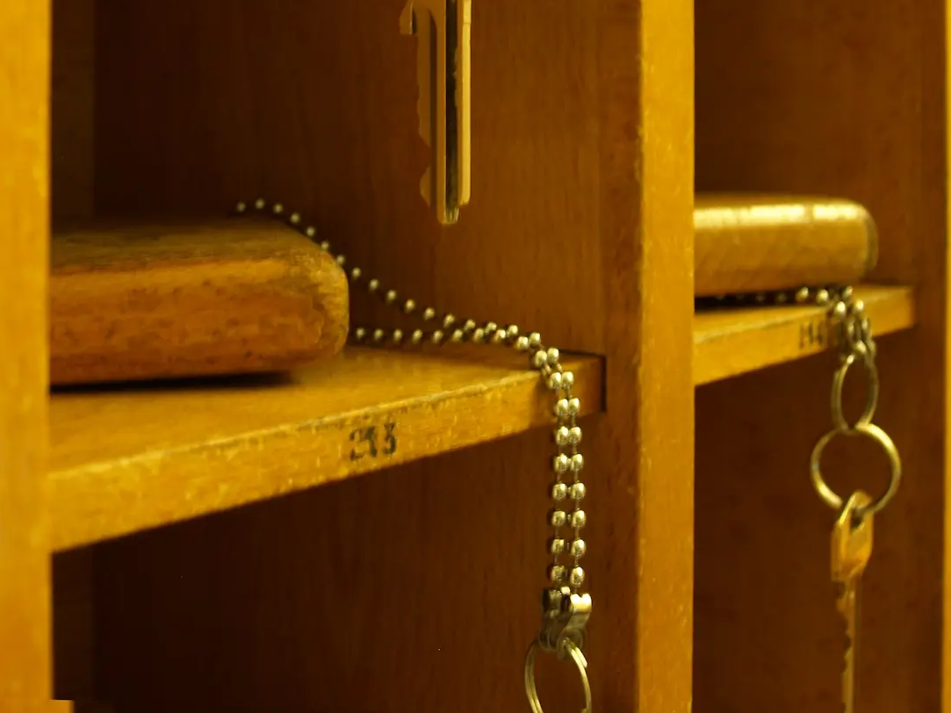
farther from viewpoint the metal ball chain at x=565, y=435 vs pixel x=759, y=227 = pixel x=759, y=227
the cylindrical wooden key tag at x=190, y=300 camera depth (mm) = 352
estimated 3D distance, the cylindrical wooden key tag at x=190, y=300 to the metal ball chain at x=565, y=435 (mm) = 64
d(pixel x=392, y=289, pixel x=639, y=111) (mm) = 58
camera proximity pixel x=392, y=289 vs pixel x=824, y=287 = pixel x=392, y=289
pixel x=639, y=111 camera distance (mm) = 374
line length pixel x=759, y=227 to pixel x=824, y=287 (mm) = 27
